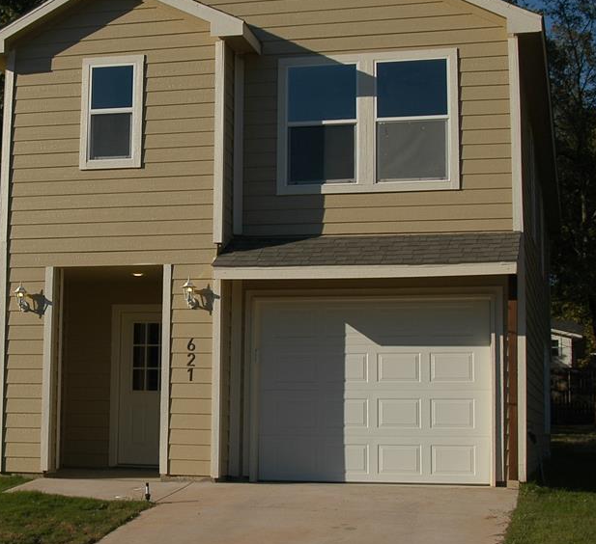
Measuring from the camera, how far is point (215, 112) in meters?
12.4

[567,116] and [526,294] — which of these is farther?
[567,116]

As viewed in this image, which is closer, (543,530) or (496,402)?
(543,530)

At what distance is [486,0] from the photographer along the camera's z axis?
12.2 meters

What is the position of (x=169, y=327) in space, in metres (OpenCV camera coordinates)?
(-1.53, 0.66, 12.28)

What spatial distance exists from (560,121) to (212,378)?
61.9ft

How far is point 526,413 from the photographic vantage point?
12023mm

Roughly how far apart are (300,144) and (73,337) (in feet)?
14.4

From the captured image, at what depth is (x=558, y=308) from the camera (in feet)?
120

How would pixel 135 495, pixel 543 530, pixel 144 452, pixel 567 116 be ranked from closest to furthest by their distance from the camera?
pixel 543 530 < pixel 135 495 < pixel 144 452 < pixel 567 116

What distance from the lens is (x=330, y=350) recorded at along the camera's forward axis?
490 inches

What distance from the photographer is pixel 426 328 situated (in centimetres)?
1223

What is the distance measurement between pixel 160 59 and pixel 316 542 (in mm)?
6383

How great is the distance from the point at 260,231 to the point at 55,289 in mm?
2618

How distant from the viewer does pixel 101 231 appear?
1257cm

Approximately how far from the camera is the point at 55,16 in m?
13.0

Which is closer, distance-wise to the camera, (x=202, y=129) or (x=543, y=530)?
(x=543, y=530)

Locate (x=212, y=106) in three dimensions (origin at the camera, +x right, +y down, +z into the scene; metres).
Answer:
(-1.04, -2.01, 12.47)

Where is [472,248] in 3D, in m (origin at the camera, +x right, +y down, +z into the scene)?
(1.97, -0.27, 11.68)

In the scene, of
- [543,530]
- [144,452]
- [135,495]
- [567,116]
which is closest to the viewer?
[543,530]

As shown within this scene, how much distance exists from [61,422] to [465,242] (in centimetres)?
567

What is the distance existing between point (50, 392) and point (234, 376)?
223cm

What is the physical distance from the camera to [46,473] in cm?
1237
